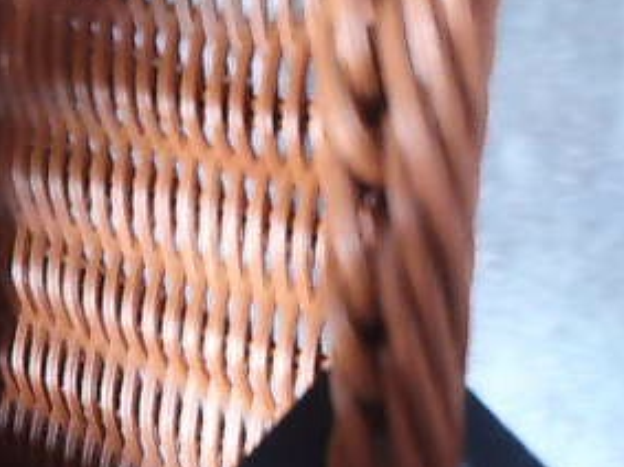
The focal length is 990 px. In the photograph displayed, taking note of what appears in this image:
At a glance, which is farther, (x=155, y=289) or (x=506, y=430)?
(x=155, y=289)

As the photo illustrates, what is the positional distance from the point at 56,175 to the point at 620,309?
16.9 cm

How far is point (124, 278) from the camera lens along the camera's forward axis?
188 mm

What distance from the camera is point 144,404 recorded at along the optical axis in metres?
0.19

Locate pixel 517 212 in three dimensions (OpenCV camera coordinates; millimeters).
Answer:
(62, -6, 298)

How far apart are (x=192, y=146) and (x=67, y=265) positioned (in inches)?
1.67

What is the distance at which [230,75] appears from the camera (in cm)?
16.4

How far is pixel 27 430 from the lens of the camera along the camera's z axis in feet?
0.70

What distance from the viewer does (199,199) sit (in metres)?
0.17

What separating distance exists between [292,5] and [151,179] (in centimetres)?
4.4

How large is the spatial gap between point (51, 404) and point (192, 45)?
0.272 feet

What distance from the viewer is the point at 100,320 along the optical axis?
19.3 cm

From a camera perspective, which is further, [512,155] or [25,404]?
[512,155]

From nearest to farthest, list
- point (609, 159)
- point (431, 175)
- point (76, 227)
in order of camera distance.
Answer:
point (431, 175) → point (76, 227) → point (609, 159)

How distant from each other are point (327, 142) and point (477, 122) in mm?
14

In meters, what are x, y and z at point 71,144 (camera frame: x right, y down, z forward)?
(-0.045, -0.017, 0.190)

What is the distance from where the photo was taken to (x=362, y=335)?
3.74 inches

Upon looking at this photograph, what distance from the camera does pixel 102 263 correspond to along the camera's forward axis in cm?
19.1

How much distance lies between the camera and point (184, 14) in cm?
16.8

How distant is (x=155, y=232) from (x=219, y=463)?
4.2 centimetres

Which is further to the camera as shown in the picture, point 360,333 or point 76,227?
point 76,227

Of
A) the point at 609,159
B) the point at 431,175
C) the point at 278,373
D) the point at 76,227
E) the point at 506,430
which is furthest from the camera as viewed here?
the point at 609,159

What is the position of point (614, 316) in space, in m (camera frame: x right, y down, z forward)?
(0.089, 0.024, 0.287)
